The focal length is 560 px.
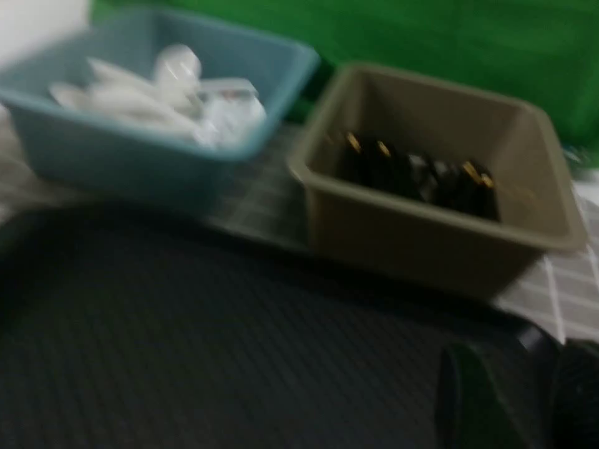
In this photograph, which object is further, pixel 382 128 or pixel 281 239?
pixel 382 128

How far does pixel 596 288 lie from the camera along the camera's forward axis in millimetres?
498

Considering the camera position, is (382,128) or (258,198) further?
(382,128)

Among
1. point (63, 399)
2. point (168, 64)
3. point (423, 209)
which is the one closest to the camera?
point (63, 399)

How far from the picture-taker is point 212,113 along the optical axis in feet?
1.79

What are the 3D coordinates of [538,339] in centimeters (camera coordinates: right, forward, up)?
(17.7, 41.5, -8.5)

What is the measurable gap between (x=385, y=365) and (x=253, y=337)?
9.2 cm

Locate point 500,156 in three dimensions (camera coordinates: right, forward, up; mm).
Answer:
(226, 632, 76)

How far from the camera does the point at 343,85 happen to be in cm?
56.6

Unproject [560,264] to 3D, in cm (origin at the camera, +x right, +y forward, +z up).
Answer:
(24.1, 52.0, -3.7)

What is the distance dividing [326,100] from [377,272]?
6.82 inches

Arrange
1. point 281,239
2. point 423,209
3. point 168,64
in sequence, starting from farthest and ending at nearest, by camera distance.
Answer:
point 168,64, point 281,239, point 423,209

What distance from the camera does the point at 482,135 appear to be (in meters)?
0.63

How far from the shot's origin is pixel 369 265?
0.46 meters

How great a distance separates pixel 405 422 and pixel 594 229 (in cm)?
35.5

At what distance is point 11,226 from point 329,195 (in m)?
0.23

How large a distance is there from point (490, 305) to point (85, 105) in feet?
1.30

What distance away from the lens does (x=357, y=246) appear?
44.8 centimetres

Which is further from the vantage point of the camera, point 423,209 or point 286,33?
point 286,33

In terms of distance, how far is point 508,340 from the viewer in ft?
1.38

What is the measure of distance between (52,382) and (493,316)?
30.8 centimetres

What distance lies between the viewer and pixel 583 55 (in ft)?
1.92

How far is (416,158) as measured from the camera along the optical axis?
0.65 meters
